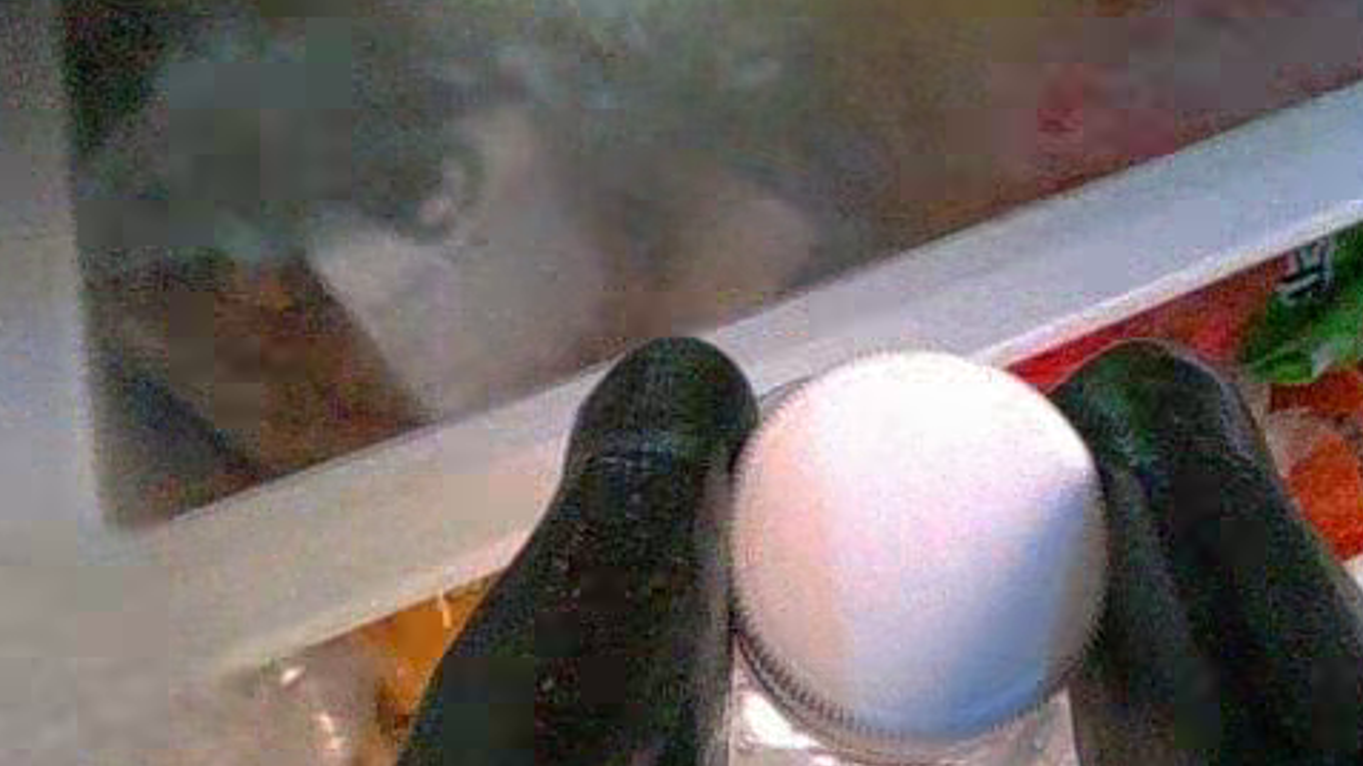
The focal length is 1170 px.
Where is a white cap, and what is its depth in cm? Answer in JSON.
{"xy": [918, 521], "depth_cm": 8.2}
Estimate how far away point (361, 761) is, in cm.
37.0
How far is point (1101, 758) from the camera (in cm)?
8.3
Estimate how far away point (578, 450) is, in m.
0.084
